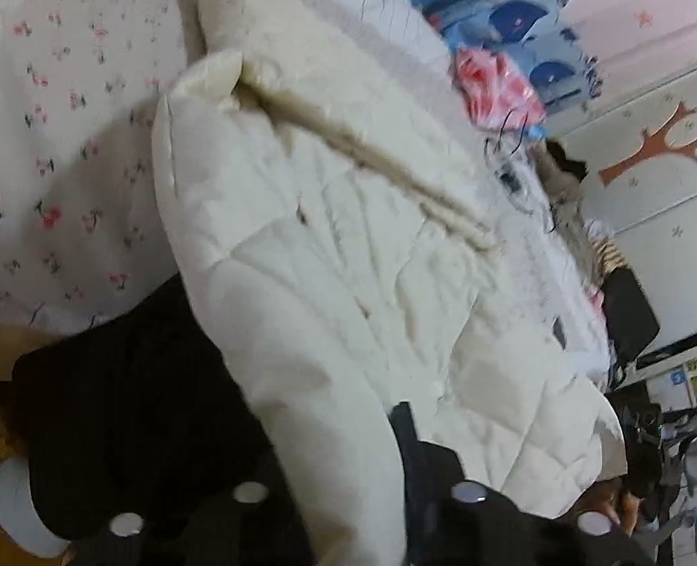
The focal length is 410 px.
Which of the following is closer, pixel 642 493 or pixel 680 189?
pixel 642 493

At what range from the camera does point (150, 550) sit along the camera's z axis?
0.06 meters

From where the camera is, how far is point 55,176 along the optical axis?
0.17 m

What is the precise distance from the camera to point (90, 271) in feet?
0.66

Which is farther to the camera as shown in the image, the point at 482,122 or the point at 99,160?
the point at 482,122

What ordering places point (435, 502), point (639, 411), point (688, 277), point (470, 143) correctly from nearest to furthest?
1. point (435, 502)
2. point (639, 411)
3. point (470, 143)
4. point (688, 277)

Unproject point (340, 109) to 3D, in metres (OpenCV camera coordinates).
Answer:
(-0.008, -0.147, 0.322)

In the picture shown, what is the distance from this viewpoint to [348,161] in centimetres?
32.9

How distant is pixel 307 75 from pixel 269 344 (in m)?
0.28

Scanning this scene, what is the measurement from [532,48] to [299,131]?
4.670ft

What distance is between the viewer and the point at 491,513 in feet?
0.22

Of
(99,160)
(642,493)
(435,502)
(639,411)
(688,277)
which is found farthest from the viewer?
(688,277)

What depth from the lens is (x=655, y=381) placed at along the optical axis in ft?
4.42

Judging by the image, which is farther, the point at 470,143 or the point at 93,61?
the point at 470,143

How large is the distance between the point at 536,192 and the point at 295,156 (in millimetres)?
1109

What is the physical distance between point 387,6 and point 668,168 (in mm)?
1523

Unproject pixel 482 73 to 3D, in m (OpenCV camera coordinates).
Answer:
(0.395, -0.641, 1.070)

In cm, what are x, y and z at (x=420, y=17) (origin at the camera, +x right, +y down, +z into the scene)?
(20.8, -80.6, 102.9)

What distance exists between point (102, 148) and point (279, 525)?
224mm

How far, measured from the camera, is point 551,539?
62 millimetres

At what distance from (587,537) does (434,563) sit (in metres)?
0.03

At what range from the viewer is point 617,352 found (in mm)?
1325

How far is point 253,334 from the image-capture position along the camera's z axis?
0.342 feet
